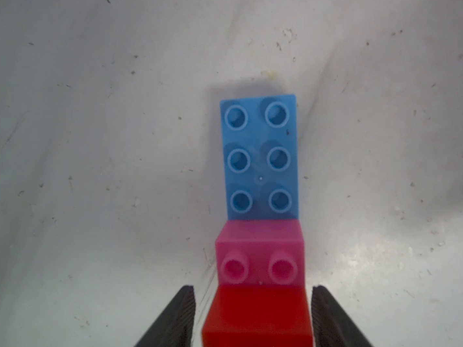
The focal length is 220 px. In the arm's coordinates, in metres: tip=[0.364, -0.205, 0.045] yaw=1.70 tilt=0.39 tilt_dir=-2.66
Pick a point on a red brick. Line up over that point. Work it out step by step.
Red brick: at (257, 324)
Going straight down, the gripper lands at: (255, 298)
Gap right in the image: about 0.005 m
Gap up in the image: about 0.012 m, ignoring height (the point only appears below the landing spot because of the viewpoint)
Image right, in the arm's axes = (cos(yaw), sin(yaw)) = (cos(1.70), sin(1.70)) = (-0.129, 0.992)
Image up, in the arm's axes = (-sin(yaw), cos(yaw)) = (-0.992, -0.129)
Move = gap right * image right + gap up * image up = 0.005 * (-0.129, 0.992) + 0.012 * (-0.992, -0.129) = (-0.013, 0.003) m
New position = tip + move = (0.364, -0.205) + (-0.013, 0.003) = (0.351, -0.202) m
Length of the move = sqrt((-0.013)^2 + 0.003^2) = 0.013 m
Lined up before the move (within 0.02 m)? 0.013 < 0.02, so yes
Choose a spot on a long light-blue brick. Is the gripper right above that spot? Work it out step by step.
Long light-blue brick: at (259, 158)
Going straight down, the gripper lands at: (255, 298)
Gap right in the image: about 0.001 m
Gap up in the image: about 0.057 m
Image right, in the arm's axes = (cos(yaw), sin(yaw)) = (cos(1.70), sin(1.70)) = (-0.129, 0.992)
Image up, in the arm's axes = (-sin(yaw), cos(yaw)) = (-0.992, -0.129)
Move = gap right * image right + gap up * image up = 0.001 * (-0.129, 0.992) + 0.057 * (-0.992, -0.129) = (-0.057, -0.006) m
New position = tip + move = (0.364, -0.205) + (-0.057, -0.006) = (0.307, -0.211) m
Length of the move = sqrt((-0.057)^2 + (-0.006)^2) = 0.057 m
Lined up (within 0.02 m)? 0.057 >= 0.02, so no
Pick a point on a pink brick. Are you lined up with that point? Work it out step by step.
Pink brick: at (259, 253)
Going straight down, the gripper lands at: (255, 298)
Gap right in the image: about 0.003 m
Gap up in the image: about 0.027 m
Image right, in the arm's axes = (cos(yaw), sin(yaw)) = (cos(1.70), sin(1.70)) = (-0.129, 0.992)
Image up, in the arm's axes = (-sin(yaw), cos(yaw)) = (-0.992, -0.129)
Move = gap right * image right + gap up * image up = 0.003 * (-0.129, 0.992) + 0.027 * (-0.992, -0.129) = (-0.027, -0.001) m
New position = tip + move = (0.364, -0.205) + (-0.027, -0.001) = (0.337, -0.206) m
Length of the move = sqrt((-0.027)^2 + (-0.001)^2) = 0.027 m
Lined up (within 0.02 m)? 0.027 >= 0.02, so no
